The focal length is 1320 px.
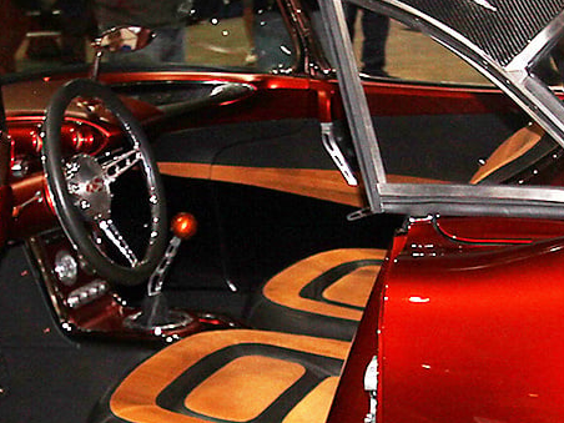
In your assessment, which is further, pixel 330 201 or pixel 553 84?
pixel 330 201

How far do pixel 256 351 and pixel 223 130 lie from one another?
3.47 ft

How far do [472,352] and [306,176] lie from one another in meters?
1.78

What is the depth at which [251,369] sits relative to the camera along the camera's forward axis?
2830mm

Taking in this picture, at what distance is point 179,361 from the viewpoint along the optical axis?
287 centimetres

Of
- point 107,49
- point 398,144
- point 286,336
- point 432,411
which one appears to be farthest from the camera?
point 107,49

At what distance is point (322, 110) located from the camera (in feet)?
13.1

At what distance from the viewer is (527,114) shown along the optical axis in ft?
7.04

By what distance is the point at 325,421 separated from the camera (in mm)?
2470

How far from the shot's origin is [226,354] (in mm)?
2910

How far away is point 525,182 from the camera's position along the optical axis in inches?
85.1

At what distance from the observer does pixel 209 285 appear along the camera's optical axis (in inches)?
147

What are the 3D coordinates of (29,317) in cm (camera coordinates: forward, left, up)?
(323, 62, -26)

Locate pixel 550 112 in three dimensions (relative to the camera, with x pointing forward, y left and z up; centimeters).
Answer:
(212, -43, 16)

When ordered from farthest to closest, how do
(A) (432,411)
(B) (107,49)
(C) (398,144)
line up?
(B) (107,49) → (C) (398,144) → (A) (432,411)

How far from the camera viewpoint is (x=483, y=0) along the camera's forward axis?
2.16 meters

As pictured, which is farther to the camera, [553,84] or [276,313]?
[276,313]

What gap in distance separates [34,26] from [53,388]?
0.96 m

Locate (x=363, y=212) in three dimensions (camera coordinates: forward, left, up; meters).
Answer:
(2.85, -0.18, 0.00)

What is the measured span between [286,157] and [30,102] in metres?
0.73

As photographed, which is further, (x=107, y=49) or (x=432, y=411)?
(x=107, y=49)

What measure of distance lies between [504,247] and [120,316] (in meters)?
1.51

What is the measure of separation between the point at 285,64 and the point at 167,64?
365 mm
